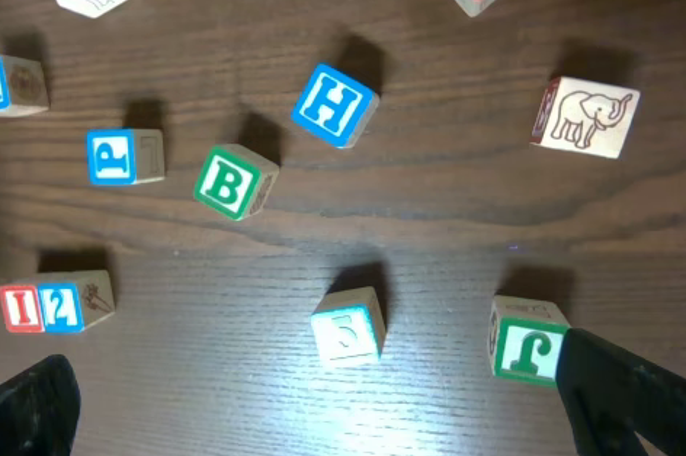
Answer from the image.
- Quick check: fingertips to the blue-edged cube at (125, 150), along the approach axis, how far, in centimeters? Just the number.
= 17.1
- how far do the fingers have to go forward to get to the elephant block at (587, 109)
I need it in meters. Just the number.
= 0.121
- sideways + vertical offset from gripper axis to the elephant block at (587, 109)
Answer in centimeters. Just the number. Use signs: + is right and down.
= [11.6, -2.9]
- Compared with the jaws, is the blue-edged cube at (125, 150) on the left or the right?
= left
